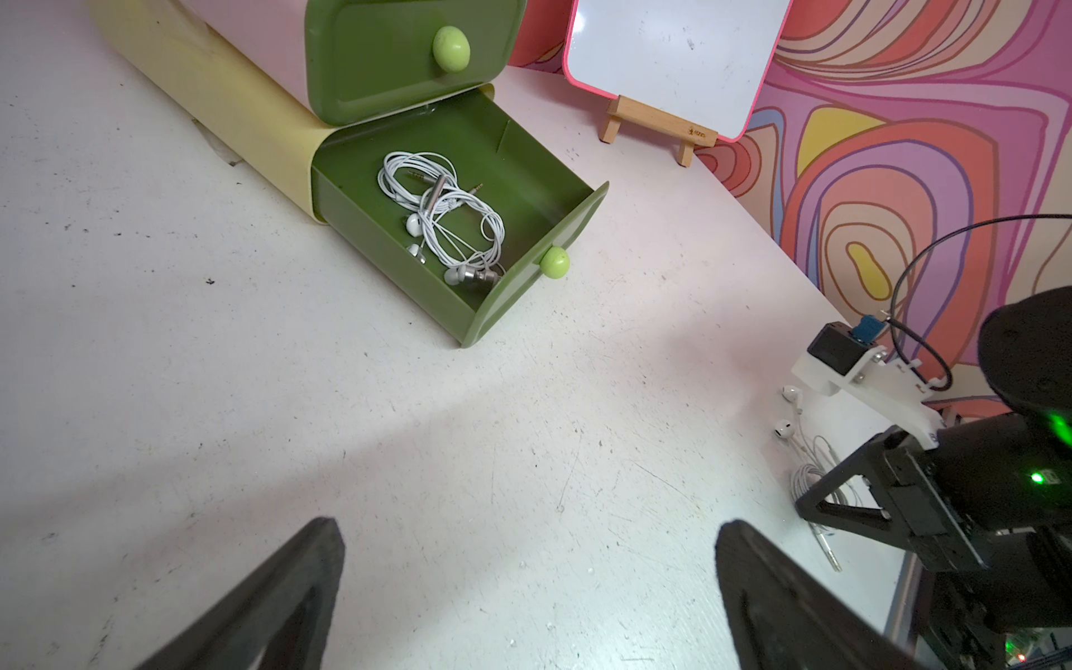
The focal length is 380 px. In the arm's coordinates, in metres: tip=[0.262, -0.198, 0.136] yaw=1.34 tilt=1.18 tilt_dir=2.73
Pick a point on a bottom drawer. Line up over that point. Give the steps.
Bottom drawer: pixel (394, 264)
Going straight down, the gripper lands at: (440, 593)
Offset right in the image ≈ -0.061 m
Offset up in the image ≈ 0.160 m
Image right, in the arm's axes = (cos(yaw), sin(yaw)) = (cos(1.34), sin(1.34)) = (0.229, 0.973)
Image up, in the arm's axes = (-sin(yaw), cos(yaw)) = (-0.973, 0.229)
Move = offset right * image right + offset up * image up = -0.061 * (0.229, 0.973) + 0.160 * (-0.973, 0.229) = (-0.170, -0.023) m
Goal = tip + move = (0.262, -0.198) + (-0.170, -0.023) = (0.092, -0.221) m
Length of the move = sqrt((-0.170)^2 + (-0.023)^2) = 0.172 m
Lined up before the move (within 0.02 m)? 0.172 >= 0.02, so no
